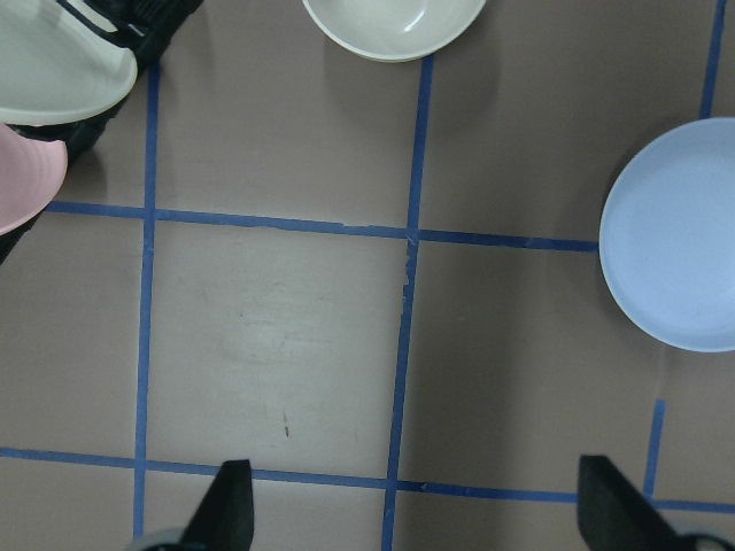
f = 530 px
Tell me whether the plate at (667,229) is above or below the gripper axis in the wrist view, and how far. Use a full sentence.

For the arm to point straight at the plate at (667,229), its up/down shift in the gripper's own frame is 2.6 inches up.

